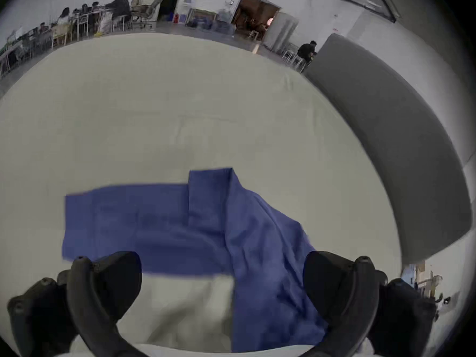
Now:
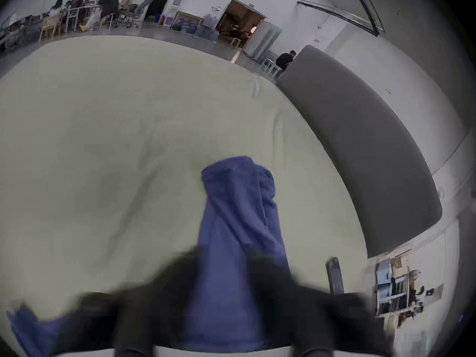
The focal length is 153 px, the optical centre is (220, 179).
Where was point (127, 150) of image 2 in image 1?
[146, 158]
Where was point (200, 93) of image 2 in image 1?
[229, 86]
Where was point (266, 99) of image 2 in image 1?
[298, 92]
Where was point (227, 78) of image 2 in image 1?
[255, 70]
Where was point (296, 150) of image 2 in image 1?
[336, 149]
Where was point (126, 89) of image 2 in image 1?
[144, 85]
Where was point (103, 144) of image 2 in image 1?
[117, 152]
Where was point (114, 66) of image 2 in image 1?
[129, 63]
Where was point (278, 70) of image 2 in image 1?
[301, 61]
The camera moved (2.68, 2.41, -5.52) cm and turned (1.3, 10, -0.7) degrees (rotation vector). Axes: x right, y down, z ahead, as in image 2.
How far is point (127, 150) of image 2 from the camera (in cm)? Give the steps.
In image 1: (146, 158)
Lens distortion: too large to triangulate
Depth by eye ~ 23.8 cm
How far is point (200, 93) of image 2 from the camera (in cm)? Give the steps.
In image 1: (229, 86)
Lens distortion: too large to triangulate
Depth by eye ~ 44.6 cm
